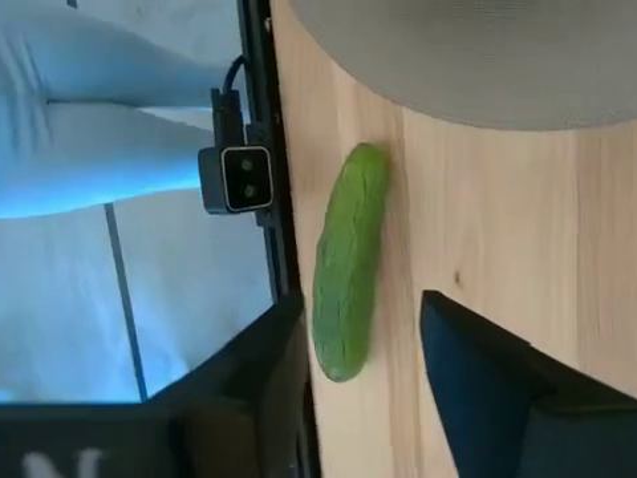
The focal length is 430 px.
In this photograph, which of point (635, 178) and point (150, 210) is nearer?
point (635, 178)

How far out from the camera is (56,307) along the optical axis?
91.60 inches

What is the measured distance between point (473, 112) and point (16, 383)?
3296 millimetres

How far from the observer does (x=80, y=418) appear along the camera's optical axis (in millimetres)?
34

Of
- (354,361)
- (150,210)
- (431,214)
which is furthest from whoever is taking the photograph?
(150,210)

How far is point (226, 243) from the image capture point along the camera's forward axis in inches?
62.46

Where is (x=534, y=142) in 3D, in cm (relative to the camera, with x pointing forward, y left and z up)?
(21.8, -11.2, 5.0)

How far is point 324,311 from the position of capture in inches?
11.12

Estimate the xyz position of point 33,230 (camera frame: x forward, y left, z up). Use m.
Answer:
(2.270, 1.515, 0.046)

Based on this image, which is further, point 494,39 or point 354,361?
point 354,361

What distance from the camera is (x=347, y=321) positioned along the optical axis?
0.906 ft

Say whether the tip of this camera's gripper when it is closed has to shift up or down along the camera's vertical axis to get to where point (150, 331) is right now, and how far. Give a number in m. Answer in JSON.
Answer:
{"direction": "down", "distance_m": 0.419}

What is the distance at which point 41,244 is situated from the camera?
2260 millimetres

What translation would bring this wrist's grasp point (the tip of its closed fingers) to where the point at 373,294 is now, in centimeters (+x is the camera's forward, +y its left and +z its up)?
(17.4, -2.4, -1.8)

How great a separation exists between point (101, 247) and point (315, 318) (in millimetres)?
2026

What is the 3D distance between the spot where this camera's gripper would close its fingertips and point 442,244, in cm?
16.4

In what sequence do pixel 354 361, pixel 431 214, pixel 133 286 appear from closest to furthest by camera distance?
pixel 431 214, pixel 354 361, pixel 133 286

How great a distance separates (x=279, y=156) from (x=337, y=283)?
107 millimetres

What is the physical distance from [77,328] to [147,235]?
0.835 metres

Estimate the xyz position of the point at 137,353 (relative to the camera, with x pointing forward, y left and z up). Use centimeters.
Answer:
(210.4, 89.2, -56.6)

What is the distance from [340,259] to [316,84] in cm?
12.1

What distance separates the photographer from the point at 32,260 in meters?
2.336

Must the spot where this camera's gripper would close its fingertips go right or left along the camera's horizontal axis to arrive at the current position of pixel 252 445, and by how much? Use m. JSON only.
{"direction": "left", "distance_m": 0.020}

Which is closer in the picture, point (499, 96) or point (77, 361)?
point (499, 96)

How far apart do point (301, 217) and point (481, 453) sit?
0.258m

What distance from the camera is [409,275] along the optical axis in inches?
10.91

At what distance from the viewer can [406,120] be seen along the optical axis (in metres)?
0.256
